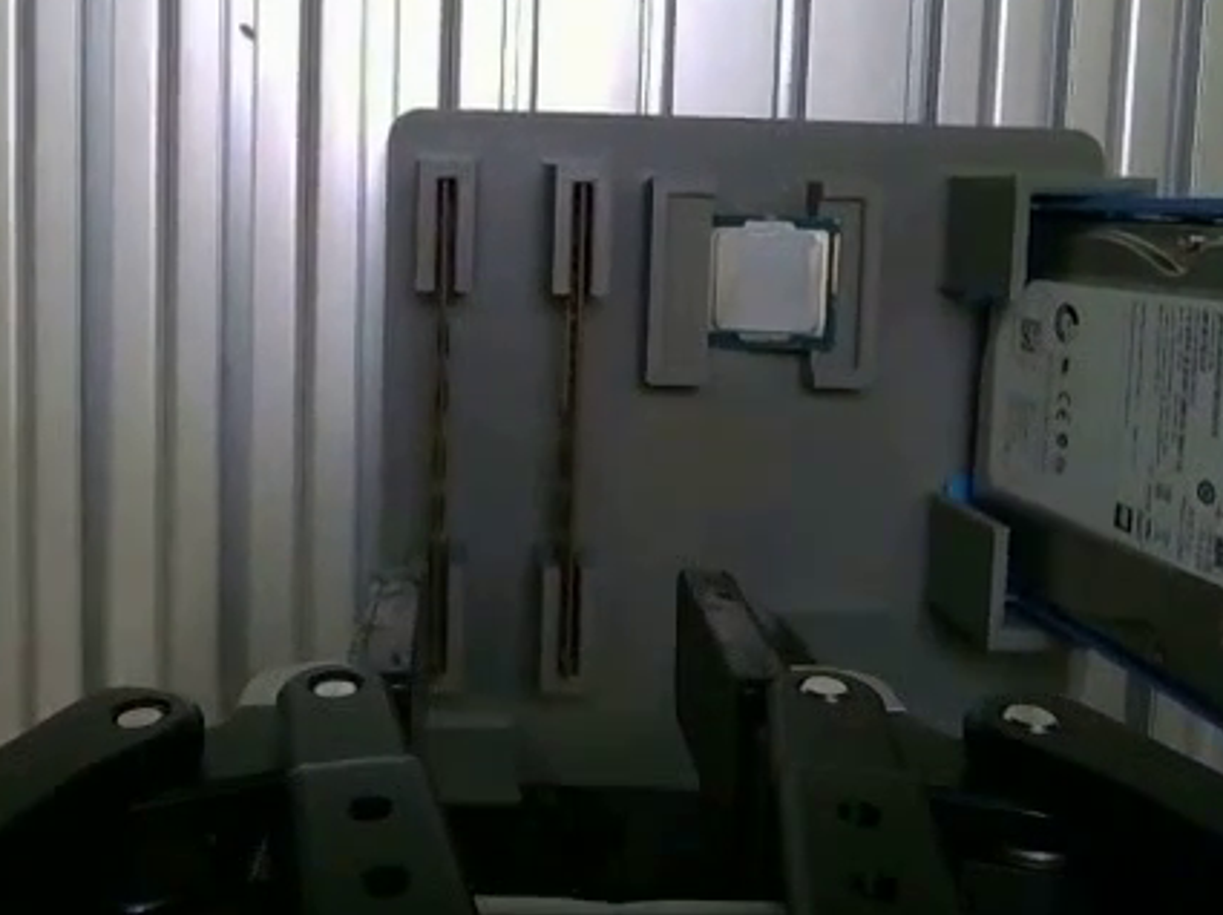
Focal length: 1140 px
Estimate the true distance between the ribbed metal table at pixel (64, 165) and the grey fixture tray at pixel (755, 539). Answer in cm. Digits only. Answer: 22.5
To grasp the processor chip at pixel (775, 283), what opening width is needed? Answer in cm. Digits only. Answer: 3.2
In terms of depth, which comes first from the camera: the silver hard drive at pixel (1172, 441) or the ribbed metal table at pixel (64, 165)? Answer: silver hard drive
